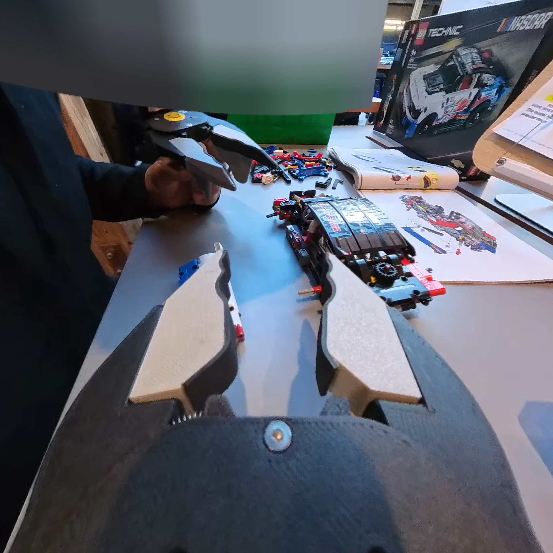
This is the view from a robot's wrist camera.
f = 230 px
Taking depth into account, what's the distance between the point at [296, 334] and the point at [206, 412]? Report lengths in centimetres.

16.3 centimetres.

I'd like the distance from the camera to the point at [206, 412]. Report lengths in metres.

0.057 metres.

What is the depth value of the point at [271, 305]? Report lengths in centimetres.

23.8 centimetres.

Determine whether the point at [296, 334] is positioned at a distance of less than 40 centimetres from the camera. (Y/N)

Y.

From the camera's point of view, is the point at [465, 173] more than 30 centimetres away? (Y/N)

Y.

